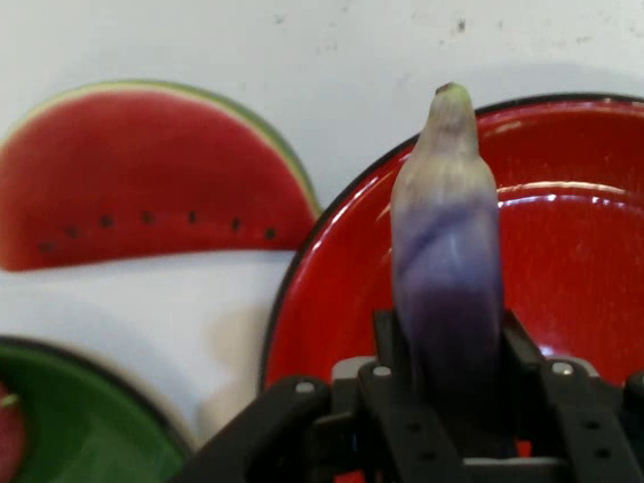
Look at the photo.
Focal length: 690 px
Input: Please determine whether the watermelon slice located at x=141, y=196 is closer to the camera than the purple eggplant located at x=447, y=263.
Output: Nope.
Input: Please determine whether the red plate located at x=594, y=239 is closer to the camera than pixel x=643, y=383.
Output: Nope.
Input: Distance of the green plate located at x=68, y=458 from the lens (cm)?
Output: 29.8 centimetres.
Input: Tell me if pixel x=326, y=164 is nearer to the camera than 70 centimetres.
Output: Yep.
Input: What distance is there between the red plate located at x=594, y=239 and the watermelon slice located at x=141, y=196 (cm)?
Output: 19.2 centimetres.
